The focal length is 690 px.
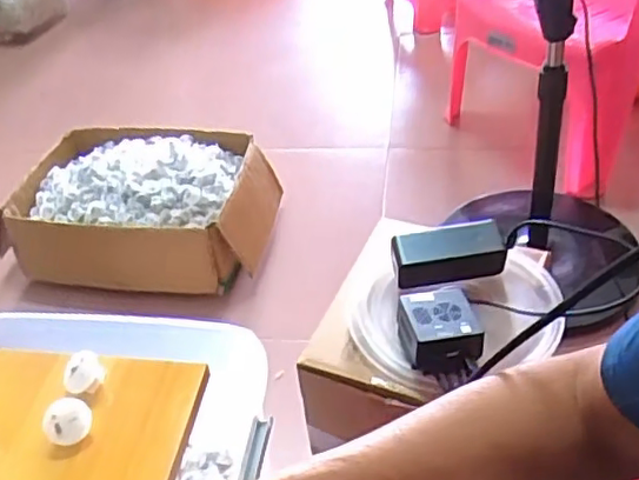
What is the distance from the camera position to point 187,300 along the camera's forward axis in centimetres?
120.6

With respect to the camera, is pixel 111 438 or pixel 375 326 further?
pixel 375 326

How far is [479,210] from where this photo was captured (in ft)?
4.28

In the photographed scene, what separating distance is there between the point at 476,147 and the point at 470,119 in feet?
0.28

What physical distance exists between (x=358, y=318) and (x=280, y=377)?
0.35 m

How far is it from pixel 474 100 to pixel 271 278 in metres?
0.85

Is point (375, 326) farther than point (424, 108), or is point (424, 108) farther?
point (424, 108)

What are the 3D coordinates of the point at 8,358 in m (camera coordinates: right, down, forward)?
(-0.253, 0.096, 0.563)

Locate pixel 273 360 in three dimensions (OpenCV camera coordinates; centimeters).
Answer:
(-7.4, 19.5, 112.1)

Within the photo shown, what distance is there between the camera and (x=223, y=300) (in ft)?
3.94

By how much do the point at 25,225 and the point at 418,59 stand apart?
1054mm

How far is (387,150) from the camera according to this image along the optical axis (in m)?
1.49

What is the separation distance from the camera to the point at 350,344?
0.78m

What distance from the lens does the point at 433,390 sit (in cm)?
72.0

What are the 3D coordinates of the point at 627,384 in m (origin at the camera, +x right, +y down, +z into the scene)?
(0.157, 0.073, 0.353)

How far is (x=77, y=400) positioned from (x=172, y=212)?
73.4 centimetres

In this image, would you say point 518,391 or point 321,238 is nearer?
point 518,391

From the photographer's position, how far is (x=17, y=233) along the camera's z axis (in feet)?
3.97

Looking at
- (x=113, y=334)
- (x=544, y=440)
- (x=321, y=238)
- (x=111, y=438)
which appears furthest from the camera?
(x=321, y=238)

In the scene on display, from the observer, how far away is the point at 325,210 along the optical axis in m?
1.34

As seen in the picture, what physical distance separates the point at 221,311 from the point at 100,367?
647 mm

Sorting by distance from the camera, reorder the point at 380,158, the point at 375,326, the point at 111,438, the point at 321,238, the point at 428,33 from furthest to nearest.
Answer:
1. the point at 428,33
2. the point at 380,158
3. the point at 321,238
4. the point at 375,326
5. the point at 111,438

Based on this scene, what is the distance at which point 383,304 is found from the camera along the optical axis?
814mm
